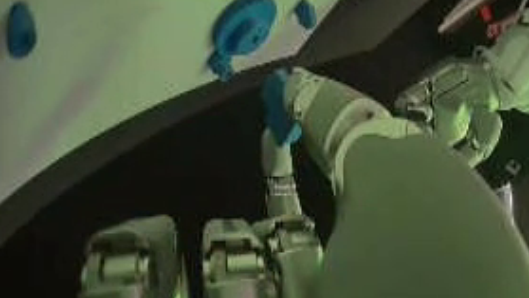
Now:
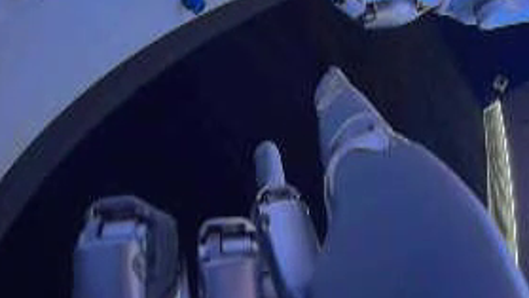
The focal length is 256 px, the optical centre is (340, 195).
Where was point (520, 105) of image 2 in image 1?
out of view
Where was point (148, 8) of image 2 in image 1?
[169, 67]
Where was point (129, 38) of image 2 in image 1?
[145, 94]
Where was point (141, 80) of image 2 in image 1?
[155, 131]
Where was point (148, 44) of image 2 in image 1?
[166, 100]
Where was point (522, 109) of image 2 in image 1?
out of view
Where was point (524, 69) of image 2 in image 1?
out of view
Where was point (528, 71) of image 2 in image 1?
out of view
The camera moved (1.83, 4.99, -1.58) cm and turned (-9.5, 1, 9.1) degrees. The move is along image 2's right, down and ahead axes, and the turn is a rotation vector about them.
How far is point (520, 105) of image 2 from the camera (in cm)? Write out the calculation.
Match in image 1: out of view, so can't triangulate
Estimated depth: about 216.1 cm
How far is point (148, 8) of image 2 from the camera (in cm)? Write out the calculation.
Match in image 1: (169, 67)
Lens distortion: too large to triangulate
Estimated depth: about 17.5 cm
